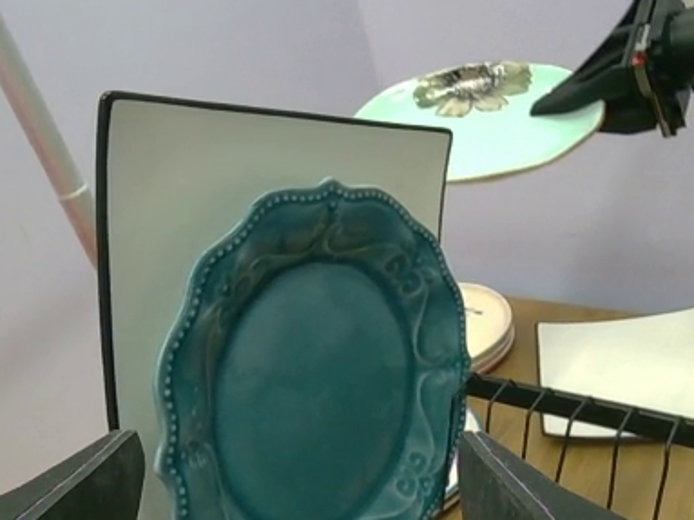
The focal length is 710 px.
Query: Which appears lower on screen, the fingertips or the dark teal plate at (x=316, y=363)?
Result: The fingertips.
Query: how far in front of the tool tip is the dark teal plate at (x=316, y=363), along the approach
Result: About 133 millimetres.
